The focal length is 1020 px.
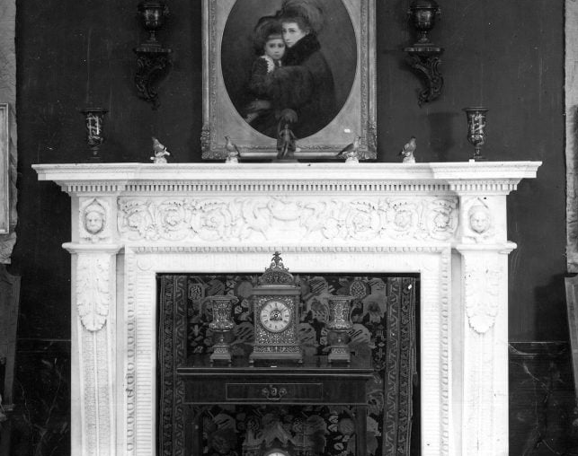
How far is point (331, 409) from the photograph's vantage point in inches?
212

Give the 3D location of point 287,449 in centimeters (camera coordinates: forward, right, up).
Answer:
(493, -1, -107)

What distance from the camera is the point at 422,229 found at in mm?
5417

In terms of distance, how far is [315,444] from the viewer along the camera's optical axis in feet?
17.6

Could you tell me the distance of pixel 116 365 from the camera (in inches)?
216

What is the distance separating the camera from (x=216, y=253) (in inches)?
216

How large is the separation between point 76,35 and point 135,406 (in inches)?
81.6

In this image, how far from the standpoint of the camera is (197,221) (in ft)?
18.0

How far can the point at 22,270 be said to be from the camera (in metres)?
5.74

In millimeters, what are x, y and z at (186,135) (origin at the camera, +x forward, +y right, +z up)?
(5687, -568, 516)

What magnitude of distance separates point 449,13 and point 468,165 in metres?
0.95

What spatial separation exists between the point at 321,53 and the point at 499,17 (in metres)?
1.00

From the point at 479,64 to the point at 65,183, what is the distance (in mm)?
2331

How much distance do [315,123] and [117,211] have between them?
1.17 metres

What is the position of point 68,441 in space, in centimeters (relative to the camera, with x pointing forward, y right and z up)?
(569, -122, -118)

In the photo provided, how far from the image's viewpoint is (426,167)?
5.25 m

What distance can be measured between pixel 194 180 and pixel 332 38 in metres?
1.09

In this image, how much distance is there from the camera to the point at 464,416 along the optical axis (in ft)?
17.4
